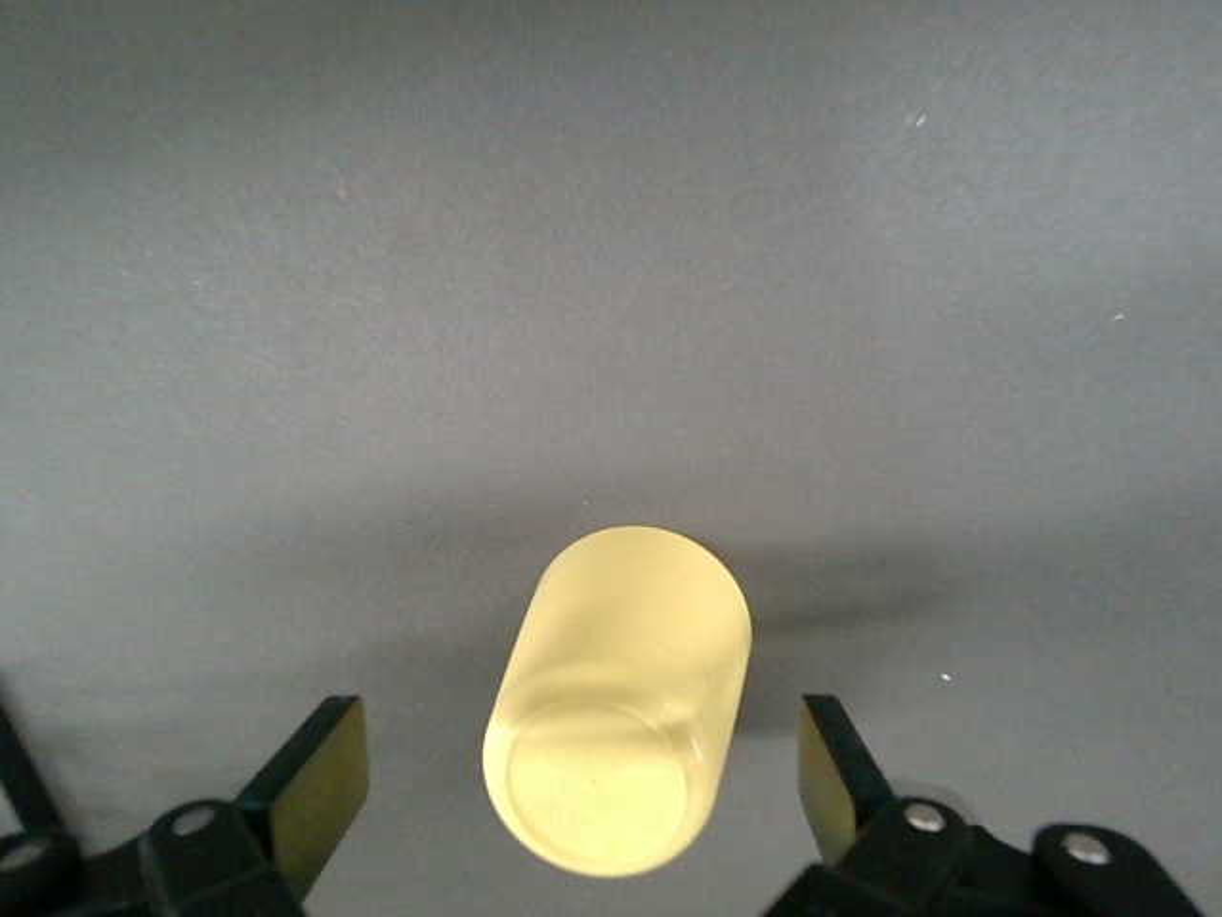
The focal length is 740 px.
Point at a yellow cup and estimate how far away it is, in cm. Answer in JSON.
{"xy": [621, 688], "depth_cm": 16.6}
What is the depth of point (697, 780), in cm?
16.7
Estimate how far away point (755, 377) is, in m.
0.230
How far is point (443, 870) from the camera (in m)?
0.282
